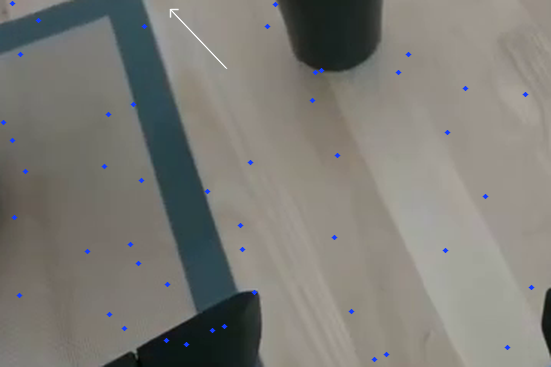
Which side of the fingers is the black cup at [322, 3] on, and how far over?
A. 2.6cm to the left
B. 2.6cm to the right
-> A.
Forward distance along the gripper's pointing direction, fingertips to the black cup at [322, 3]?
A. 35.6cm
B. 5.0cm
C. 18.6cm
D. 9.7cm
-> C.
